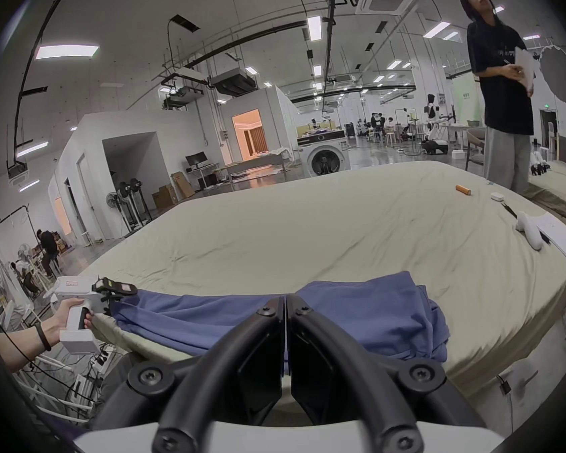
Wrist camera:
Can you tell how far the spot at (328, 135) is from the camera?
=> 203.7 cm.
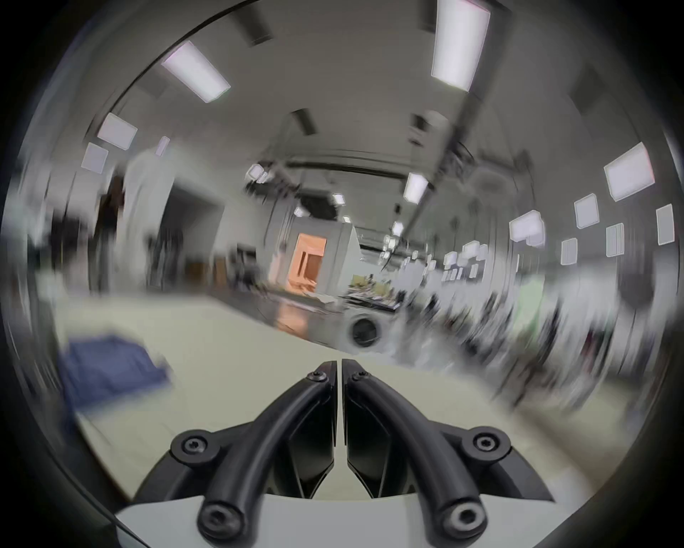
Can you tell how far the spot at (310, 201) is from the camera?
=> 630.2 cm.
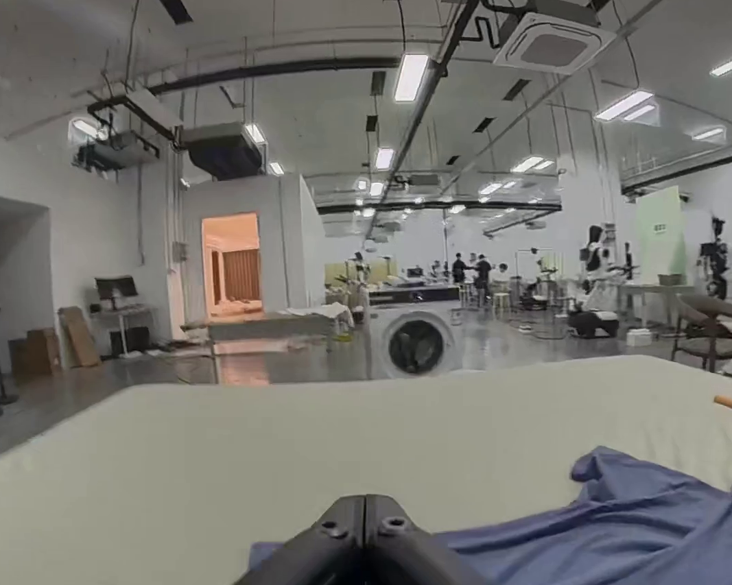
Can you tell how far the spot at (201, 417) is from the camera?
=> 92.8 cm.
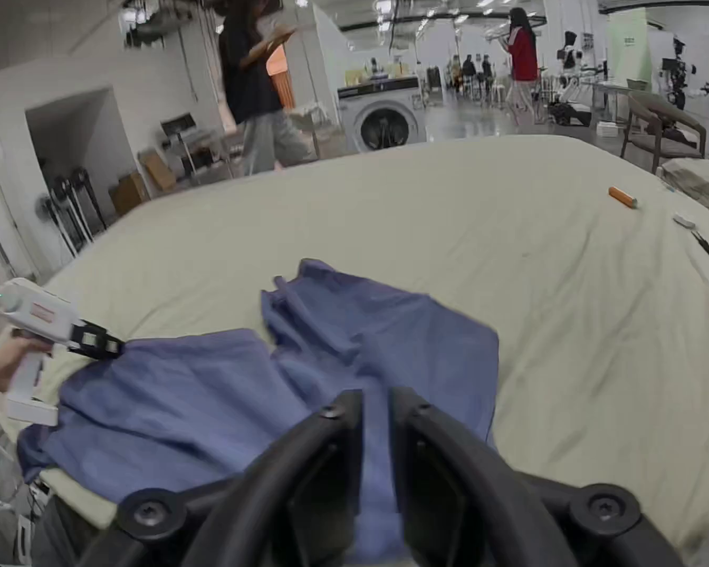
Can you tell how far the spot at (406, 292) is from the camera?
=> 35.0 cm.
